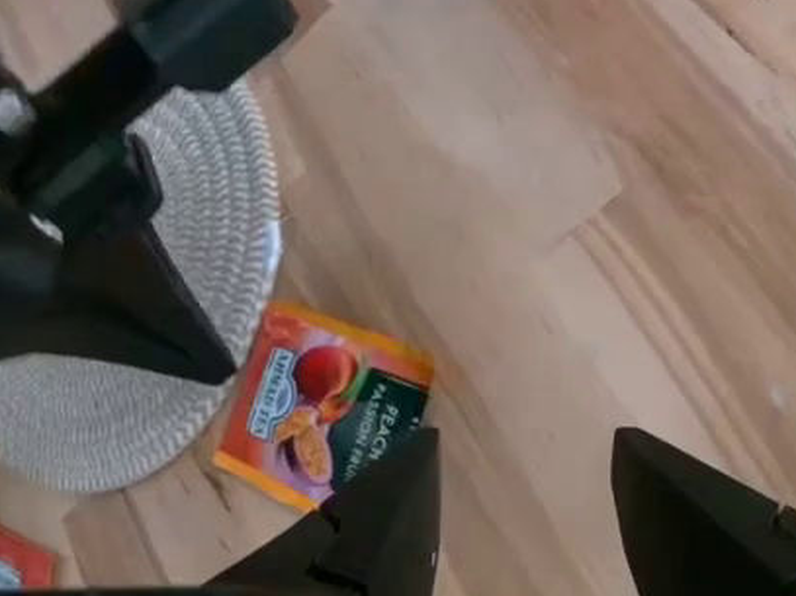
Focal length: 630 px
[request] Do you need to move left to be aligned with the orange peach-and-passion-fruit tea sachet?
[reply] Yep.
[request] By how much should the gripper move forward to bring its tips level with the orange peach-and-passion-fruit tea sachet? In m, please. Number only.
[reply] 0.101
